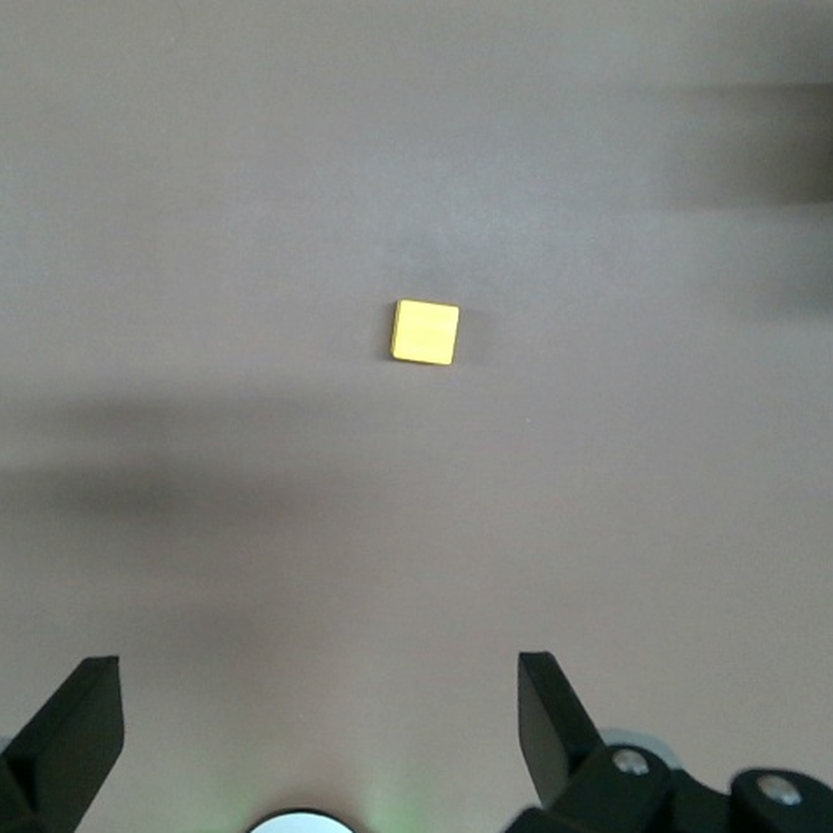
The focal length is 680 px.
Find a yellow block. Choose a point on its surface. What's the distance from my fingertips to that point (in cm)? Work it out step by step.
Where the fingertips would meet: at (320, 666), depth ≈ 16.4 cm
Yellow block: at (424, 335), depth ≈ 57.4 cm
Forward = object depth - fingertip depth = 57.4 - 16.4 = 41.0 cm
Right of the fingertips ≈ 6.1 cm
Down from the fingertips ≈ -13.2 cm
Straight-line distance = √(forward² + right² + down²) = √(41.0² + 6.1² + (-13.2)²) = 43.5 cm
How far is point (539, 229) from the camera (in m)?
0.599
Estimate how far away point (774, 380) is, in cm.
62.4
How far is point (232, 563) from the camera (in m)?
0.660
